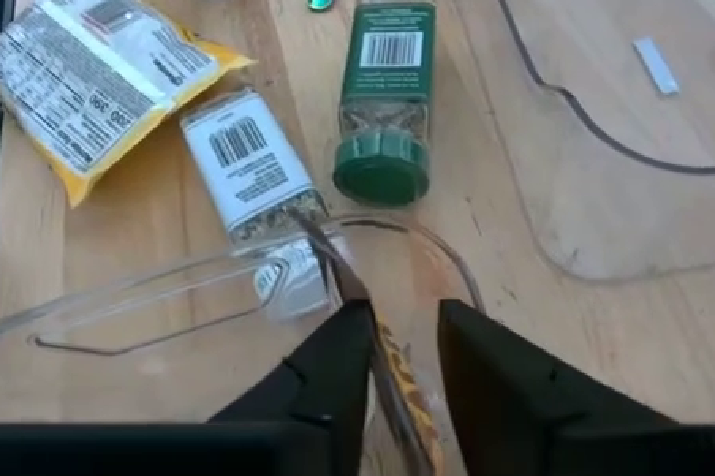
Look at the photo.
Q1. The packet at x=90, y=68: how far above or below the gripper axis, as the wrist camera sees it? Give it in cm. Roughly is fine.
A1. up 4cm

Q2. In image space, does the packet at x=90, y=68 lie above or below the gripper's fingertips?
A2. above

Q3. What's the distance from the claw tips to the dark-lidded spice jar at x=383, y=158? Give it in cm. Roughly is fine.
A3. 12cm

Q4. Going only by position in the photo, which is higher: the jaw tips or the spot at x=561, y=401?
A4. the jaw tips

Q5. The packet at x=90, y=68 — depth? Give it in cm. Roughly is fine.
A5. 28cm

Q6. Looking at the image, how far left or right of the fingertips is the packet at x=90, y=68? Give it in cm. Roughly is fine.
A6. left 15cm

